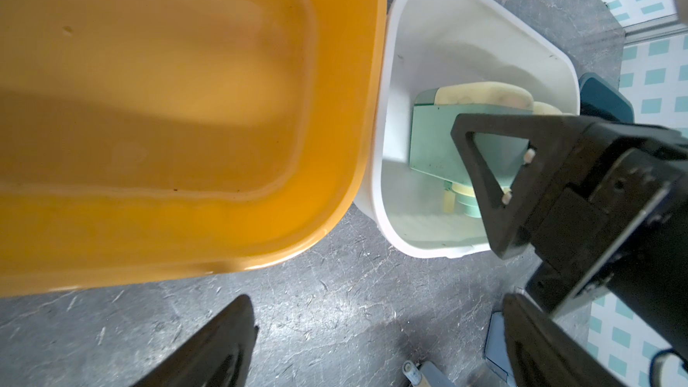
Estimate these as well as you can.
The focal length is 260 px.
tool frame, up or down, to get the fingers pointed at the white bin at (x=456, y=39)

Up

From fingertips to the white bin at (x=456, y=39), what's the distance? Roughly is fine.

Approx. 20 cm

